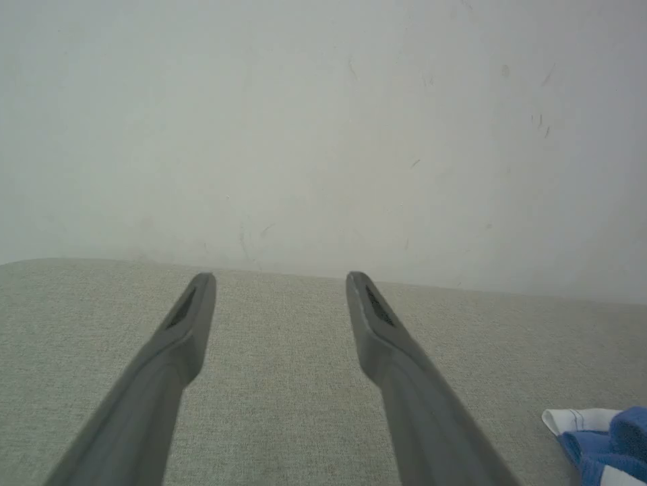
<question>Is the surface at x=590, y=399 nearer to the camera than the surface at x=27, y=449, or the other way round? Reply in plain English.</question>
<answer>Looking at the surface at x=27, y=449 and the surface at x=590, y=399, the camera sits closer to the surface at x=27, y=449.</answer>
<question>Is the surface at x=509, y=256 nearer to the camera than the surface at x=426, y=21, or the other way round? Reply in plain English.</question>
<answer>Looking at the surface at x=426, y=21 and the surface at x=509, y=256, the camera sits closer to the surface at x=426, y=21.</answer>
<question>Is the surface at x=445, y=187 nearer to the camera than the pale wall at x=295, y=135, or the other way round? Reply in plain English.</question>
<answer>Looking at the pale wall at x=295, y=135 and the surface at x=445, y=187, the camera sits closer to the pale wall at x=295, y=135.</answer>
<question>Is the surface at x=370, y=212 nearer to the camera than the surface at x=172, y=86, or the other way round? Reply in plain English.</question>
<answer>Looking at the surface at x=172, y=86 and the surface at x=370, y=212, the camera sits closer to the surface at x=172, y=86.</answer>
